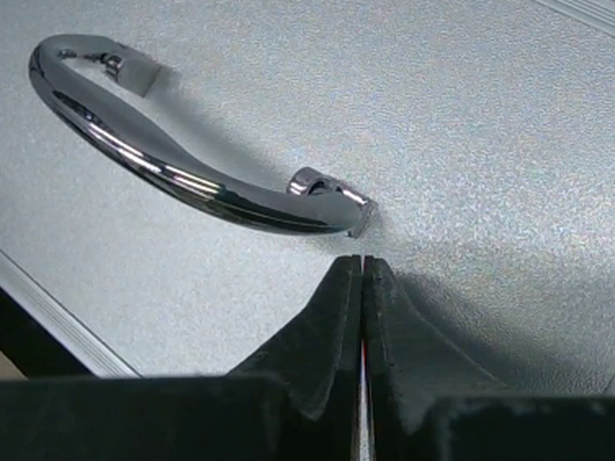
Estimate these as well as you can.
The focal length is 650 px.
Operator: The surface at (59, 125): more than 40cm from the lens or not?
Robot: no
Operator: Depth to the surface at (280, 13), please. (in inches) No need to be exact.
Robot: ~7in
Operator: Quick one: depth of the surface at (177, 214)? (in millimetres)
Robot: ~178mm
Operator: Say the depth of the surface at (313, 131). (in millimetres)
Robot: ~161mm
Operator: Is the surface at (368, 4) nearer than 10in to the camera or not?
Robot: yes
